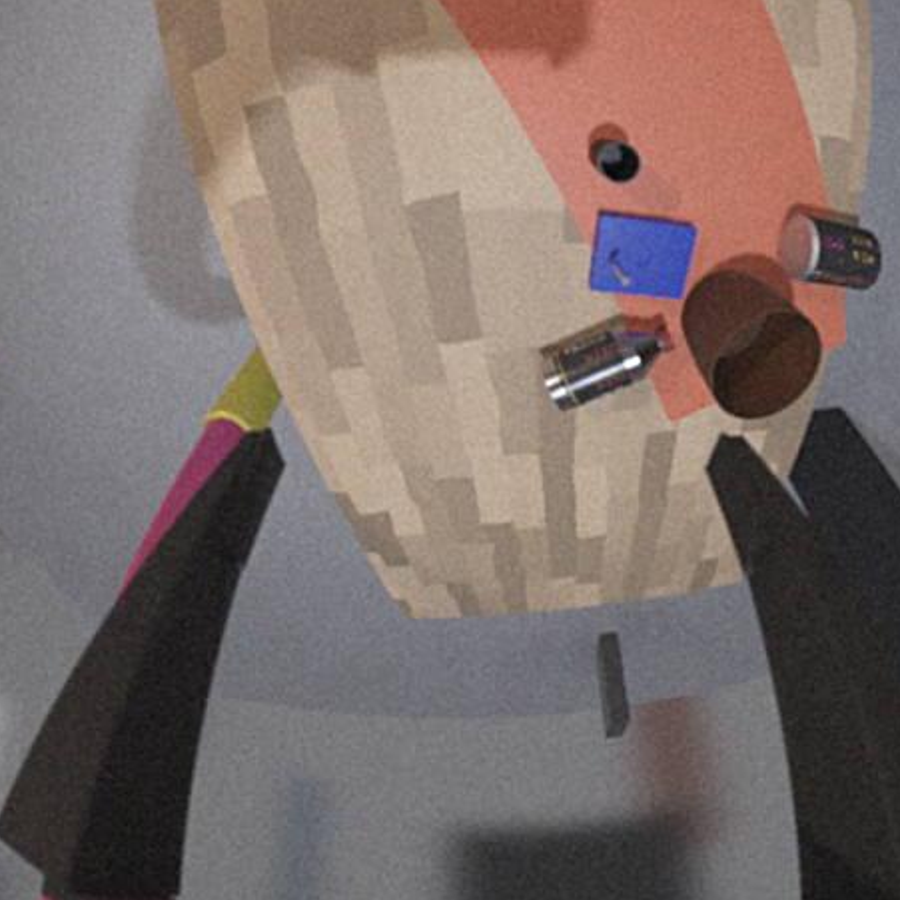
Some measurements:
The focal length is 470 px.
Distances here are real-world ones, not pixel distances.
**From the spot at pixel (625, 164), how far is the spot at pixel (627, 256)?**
about 9.6 cm

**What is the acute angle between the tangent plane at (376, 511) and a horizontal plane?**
about 0 degrees

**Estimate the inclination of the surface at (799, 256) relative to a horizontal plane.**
about 90 degrees

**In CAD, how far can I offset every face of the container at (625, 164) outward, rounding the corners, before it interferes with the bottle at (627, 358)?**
about 16.2 cm

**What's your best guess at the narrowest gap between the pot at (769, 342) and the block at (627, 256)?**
about 1.2 cm

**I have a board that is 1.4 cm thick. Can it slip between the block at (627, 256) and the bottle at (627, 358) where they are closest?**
yes

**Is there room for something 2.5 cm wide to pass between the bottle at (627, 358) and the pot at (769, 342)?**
no

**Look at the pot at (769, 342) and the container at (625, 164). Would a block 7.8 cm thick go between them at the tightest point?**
yes

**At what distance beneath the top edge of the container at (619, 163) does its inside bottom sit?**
about 5.6 cm

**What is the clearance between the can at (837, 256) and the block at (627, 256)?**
about 11.5 cm

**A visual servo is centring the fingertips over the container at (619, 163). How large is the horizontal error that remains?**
about 11.0 cm

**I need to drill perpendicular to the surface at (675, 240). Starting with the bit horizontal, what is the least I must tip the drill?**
about 90 degrees

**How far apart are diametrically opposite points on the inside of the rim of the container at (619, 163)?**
about 3.4 cm

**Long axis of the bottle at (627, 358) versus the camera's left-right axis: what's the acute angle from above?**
about 32 degrees

